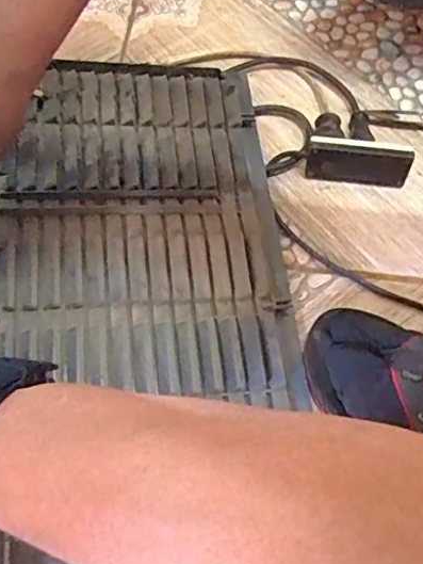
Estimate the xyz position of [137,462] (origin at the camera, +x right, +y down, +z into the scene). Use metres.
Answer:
(-0.026, 0.063, 0.217)

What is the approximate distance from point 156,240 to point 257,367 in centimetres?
14.4

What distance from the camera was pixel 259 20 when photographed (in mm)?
715

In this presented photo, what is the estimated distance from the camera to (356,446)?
20.6 cm

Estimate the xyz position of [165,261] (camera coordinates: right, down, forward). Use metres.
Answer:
(-0.042, -0.020, 0.537)

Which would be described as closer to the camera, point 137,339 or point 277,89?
point 137,339

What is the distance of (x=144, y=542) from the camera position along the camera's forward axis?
0.668 feet

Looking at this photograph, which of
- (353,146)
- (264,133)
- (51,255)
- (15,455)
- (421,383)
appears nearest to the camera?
(15,455)

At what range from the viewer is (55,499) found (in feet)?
0.72

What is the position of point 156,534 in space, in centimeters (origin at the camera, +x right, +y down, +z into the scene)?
(-1.8, 8.1, 20.2)

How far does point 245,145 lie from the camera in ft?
1.98

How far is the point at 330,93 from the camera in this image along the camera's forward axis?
65.9 cm

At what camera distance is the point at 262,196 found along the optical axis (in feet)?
1.96

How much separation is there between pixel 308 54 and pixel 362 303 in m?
0.32

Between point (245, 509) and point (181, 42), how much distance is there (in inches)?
24.68

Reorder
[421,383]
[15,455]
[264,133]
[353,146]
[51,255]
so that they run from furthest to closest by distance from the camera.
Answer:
1. [264,133]
2. [353,146]
3. [51,255]
4. [421,383]
5. [15,455]

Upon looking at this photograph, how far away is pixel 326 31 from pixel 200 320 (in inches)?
16.31

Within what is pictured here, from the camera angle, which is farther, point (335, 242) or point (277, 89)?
point (277, 89)

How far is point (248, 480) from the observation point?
201 millimetres

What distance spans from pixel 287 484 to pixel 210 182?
41.0cm

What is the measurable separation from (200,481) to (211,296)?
0.33 metres

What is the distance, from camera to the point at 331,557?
17.7cm

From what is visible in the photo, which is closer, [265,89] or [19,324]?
[19,324]
